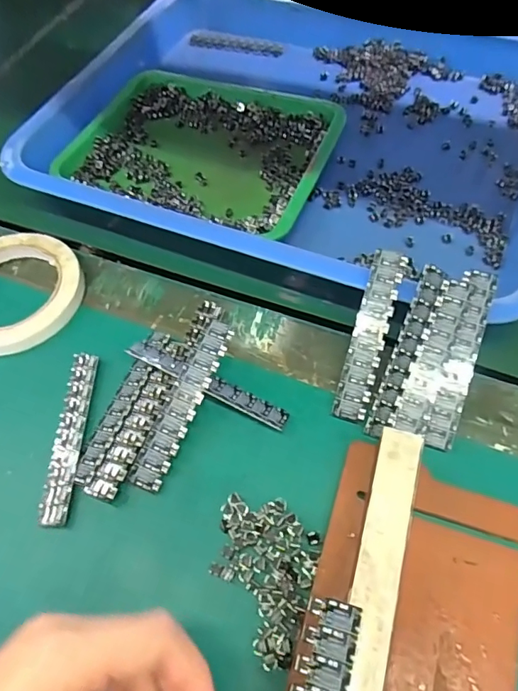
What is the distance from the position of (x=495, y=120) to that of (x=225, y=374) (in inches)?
13.70

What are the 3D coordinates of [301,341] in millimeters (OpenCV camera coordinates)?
(29, -3, 341)

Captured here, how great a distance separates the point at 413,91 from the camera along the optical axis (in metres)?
0.477

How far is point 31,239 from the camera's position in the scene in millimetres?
389

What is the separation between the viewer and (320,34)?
54.2 centimetres

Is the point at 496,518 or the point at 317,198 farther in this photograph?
the point at 317,198

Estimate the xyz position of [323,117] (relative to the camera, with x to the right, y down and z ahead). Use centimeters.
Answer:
(5.7, -20.0, 43.7)

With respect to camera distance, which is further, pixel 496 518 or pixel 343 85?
pixel 343 85

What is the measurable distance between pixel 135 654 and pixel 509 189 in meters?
0.410

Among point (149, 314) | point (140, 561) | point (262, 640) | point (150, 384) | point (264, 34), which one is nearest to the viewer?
point (262, 640)

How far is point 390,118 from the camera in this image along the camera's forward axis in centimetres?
45.8

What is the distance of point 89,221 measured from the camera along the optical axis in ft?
1.372

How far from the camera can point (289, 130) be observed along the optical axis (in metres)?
0.441

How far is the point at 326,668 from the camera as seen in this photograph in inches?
8.21

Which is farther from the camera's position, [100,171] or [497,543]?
[100,171]

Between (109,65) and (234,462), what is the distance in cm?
43.1

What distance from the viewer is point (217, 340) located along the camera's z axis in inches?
12.30

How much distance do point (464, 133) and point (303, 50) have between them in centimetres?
20.8

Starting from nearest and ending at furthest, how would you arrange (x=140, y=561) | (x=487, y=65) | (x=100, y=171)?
(x=140, y=561), (x=100, y=171), (x=487, y=65)

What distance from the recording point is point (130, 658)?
17.9 centimetres

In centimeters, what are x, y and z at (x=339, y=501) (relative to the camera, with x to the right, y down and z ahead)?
(4.4, 8.6, 27.3)

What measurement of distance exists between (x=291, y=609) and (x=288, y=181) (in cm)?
31.5

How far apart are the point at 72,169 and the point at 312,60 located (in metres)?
0.278
